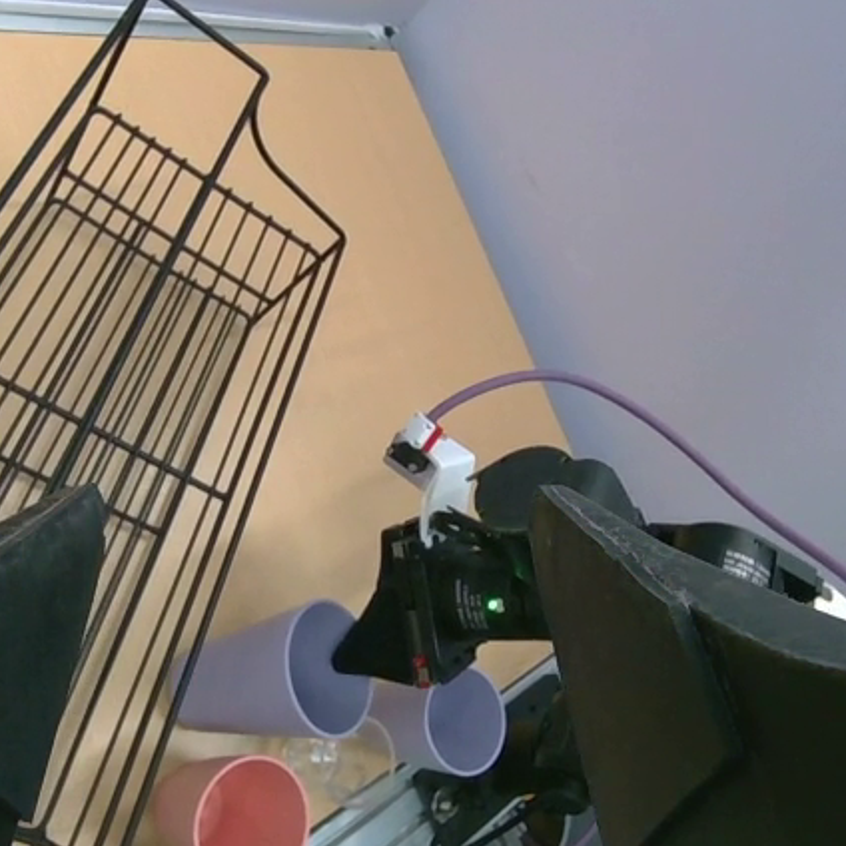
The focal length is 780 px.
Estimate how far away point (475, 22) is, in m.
0.896
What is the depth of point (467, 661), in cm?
49.6
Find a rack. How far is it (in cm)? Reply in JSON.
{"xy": [122, 284], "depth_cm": 64.9}
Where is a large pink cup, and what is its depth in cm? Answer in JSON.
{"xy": [232, 817], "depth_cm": 52.5}
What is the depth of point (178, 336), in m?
0.664
